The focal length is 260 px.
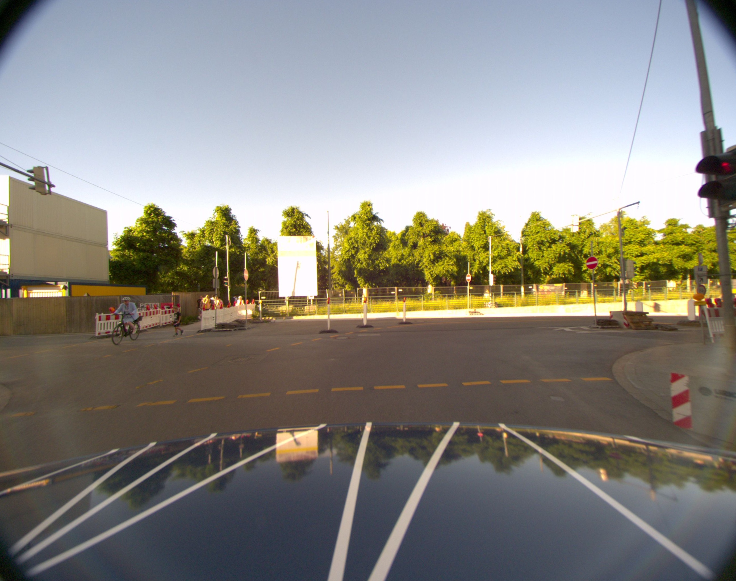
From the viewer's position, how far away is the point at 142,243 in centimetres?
2289

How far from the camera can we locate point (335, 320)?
18.2 metres

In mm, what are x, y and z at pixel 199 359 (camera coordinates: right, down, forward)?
(-4774, 1858, 7244)

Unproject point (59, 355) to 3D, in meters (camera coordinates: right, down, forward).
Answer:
(-10.03, 2.02, 8.36)

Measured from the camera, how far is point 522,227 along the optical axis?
30.1 m

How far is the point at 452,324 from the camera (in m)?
15.3

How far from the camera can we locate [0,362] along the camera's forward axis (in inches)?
305

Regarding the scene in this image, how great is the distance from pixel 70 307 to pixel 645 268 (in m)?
53.6

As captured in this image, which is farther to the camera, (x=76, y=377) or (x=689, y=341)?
(x=689, y=341)

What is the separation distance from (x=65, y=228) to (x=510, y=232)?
208 feet

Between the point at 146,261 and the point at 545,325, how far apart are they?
102ft

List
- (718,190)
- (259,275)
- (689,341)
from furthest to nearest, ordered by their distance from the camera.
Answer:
(259,275) → (689,341) → (718,190)

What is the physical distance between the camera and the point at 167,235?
2470 centimetres

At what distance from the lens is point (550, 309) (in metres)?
21.5

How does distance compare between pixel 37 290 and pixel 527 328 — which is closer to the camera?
pixel 527 328

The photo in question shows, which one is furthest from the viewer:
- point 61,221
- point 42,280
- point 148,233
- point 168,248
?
point 168,248

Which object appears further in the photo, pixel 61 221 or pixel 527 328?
pixel 61 221

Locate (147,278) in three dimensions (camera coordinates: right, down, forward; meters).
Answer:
(-21.21, -1.45, 24.74)

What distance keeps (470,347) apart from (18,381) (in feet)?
37.1

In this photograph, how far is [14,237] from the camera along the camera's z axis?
14672mm

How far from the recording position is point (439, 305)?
2036cm

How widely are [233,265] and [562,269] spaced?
33943 millimetres

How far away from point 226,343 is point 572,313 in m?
25.6
